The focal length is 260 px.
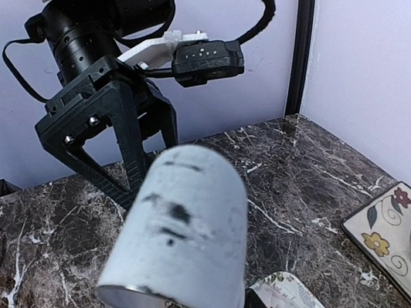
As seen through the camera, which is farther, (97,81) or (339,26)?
(339,26)

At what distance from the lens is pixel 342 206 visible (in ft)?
1.27

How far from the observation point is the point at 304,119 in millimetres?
631

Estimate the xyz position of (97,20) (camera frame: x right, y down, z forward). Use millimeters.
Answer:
(-91, -117, 195)

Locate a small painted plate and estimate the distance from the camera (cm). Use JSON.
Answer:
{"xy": [381, 239], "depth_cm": 31.7}

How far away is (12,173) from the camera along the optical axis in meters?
0.43

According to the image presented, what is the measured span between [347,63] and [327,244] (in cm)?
40.7

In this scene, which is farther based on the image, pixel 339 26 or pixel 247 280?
pixel 339 26

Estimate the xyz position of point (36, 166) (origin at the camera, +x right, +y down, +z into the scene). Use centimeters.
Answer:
(-33.3, 2.1, 44.7)

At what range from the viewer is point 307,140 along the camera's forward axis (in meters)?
0.55

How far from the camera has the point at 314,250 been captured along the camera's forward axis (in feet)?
1.05

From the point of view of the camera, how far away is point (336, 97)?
1.886ft

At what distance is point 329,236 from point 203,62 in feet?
0.98

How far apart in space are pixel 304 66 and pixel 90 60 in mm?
578

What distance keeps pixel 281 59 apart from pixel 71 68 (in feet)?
1.79

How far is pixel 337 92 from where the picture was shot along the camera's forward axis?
22.34 inches

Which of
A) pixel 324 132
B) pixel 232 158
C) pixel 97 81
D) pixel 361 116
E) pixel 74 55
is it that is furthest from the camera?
pixel 324 132

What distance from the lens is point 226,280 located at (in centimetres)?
6.0
